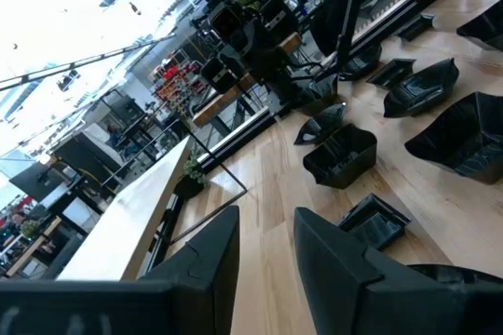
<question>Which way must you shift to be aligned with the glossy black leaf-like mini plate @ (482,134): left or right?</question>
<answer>Right for the glossy black leaf-like mini plate @ (482,134).</answer>
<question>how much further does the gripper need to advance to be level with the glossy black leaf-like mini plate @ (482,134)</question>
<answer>I'd say 20.2 centimeters.</answer>
